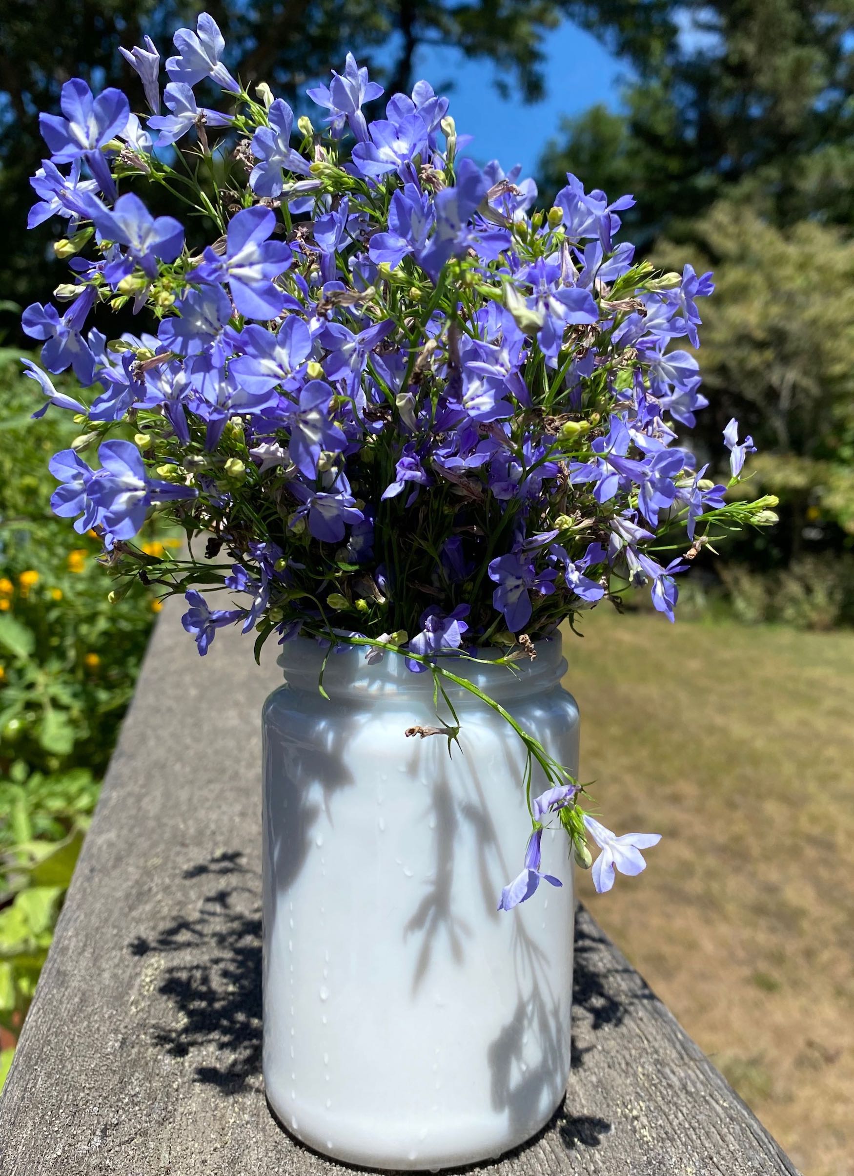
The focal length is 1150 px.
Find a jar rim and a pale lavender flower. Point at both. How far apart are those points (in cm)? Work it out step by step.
Jar rim: pixel (410, 682), depth ≈ 24.6 cm
Pale lavender flower: pixel (617, 853), depth ≈ 23.0 cm
Difference across the image ≈ 5.3 cm
Depth difference = 24.6 − 23.0 = 1.6 cm
Distance = √(difference across the image² + depth difference²) = √(5.3² + 1.6²) = 5.5 cm
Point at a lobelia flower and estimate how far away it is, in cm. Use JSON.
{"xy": [454, 218], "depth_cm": 19.8}
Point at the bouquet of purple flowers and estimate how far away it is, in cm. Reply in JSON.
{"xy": [369, 381], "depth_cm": 24.1}
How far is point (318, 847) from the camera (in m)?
0.253
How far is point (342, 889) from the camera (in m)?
0.251
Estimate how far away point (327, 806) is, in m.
0.251
